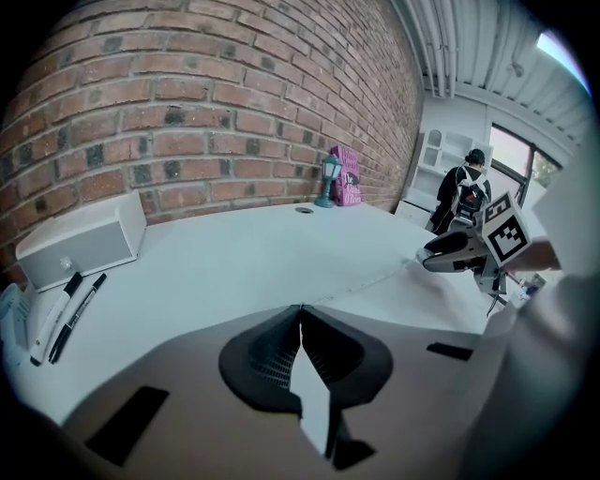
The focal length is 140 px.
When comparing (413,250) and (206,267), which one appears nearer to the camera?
(206,267)

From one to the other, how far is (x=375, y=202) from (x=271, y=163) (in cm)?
110.8

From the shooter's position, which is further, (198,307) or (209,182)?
(209,182)

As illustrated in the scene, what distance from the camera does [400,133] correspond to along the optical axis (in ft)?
3.17

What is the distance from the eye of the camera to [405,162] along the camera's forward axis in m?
1.44

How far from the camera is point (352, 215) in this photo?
1.569 ft

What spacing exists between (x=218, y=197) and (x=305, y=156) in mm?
309

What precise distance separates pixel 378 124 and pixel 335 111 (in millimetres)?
467

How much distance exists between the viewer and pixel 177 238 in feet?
0.69

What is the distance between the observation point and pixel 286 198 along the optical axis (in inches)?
18.77

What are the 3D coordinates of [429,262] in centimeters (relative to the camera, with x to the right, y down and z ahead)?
(23.8, 4.4, 20.1)

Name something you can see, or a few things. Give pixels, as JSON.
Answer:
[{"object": "backpack", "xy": [466, 197]}]

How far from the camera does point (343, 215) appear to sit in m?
0.46

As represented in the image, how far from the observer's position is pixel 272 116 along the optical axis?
30.5 centimetres

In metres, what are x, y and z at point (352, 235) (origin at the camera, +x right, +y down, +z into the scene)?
(0.131, -0.006, 0.330)

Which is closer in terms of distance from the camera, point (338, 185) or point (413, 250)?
point (413, 250)

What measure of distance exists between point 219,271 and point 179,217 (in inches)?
8.77

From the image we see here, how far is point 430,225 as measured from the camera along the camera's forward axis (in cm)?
170.0
